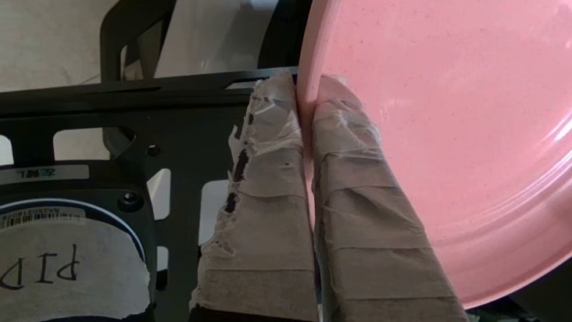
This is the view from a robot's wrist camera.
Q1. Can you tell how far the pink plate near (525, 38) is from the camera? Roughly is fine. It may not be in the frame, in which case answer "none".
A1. around 192 mm

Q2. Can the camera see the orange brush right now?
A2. nope

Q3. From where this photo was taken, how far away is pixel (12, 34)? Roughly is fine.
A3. around 615 mm

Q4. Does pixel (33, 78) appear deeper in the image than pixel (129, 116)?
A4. yep

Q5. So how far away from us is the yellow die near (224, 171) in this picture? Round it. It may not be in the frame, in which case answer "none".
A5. none

